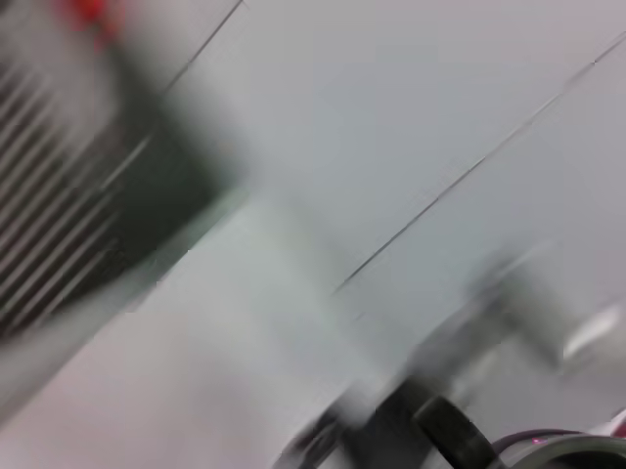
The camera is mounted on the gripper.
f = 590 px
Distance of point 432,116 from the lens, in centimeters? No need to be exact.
82 cm.
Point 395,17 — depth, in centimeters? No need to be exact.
79 cm.
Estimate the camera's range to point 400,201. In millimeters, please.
857 mm.
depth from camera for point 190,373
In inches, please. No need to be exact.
23 in.
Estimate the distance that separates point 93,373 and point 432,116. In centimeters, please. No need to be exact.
55 cm.
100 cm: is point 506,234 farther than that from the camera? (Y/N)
N.
